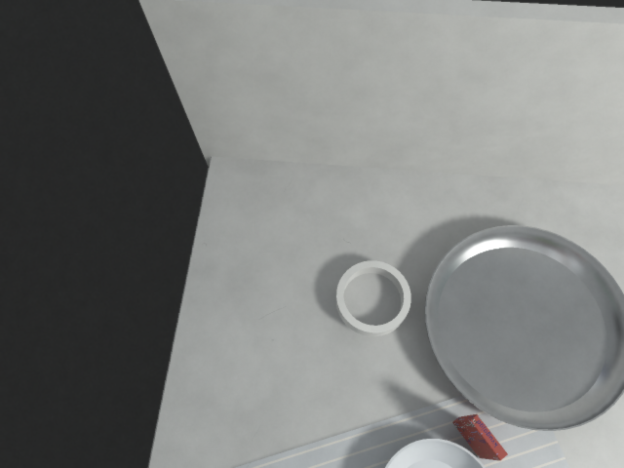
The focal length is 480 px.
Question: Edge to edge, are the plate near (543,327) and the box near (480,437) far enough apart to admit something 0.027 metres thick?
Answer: no

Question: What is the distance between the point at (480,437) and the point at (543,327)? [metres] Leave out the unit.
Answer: 0.180

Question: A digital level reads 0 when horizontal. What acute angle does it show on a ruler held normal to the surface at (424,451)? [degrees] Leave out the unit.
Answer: 39

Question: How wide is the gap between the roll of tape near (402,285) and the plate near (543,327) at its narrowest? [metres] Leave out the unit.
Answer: 0.017

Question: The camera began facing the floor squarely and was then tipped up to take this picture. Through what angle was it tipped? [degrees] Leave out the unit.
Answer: 23

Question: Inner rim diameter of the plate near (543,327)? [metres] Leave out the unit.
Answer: 0.247

